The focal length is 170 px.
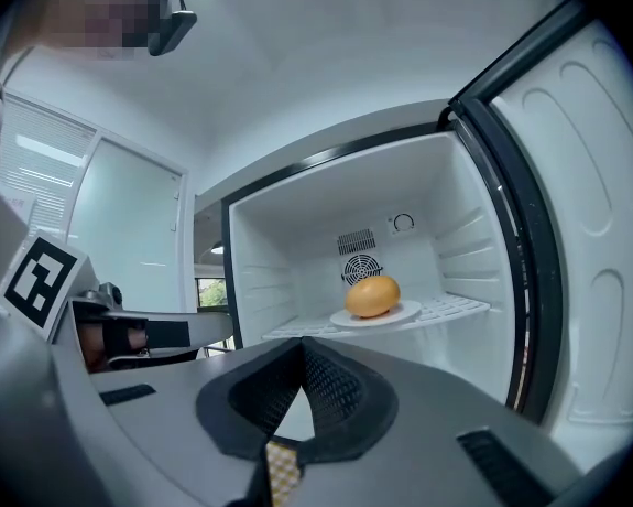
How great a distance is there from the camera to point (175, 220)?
4.120 ft

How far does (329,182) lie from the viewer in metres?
0.252

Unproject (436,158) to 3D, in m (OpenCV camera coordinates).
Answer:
(0.182, -0.142, 0.202)

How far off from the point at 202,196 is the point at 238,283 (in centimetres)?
186.0

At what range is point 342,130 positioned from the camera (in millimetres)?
1148

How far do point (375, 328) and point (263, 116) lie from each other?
2036mm

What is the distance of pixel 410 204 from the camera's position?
35.9 centimetres

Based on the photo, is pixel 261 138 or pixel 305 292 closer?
pixel 305 292

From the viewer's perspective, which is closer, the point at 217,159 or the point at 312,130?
the point at 312,130

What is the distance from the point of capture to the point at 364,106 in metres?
1.041

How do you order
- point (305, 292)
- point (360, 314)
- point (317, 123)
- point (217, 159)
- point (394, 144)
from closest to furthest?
point (394, 144), point (360, 314), point (305, 292), point (317, 123), point (217, 159)

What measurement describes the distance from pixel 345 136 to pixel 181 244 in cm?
171.7

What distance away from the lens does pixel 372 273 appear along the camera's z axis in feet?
1.254

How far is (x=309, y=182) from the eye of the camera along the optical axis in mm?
246

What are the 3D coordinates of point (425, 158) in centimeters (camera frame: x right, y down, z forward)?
(16.5, -14.2, 20.8)

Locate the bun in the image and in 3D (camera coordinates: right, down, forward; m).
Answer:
(372,297), at (0.086, 0.066, 0.245)

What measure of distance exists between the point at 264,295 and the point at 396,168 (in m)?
0.317

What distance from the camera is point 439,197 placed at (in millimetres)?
257
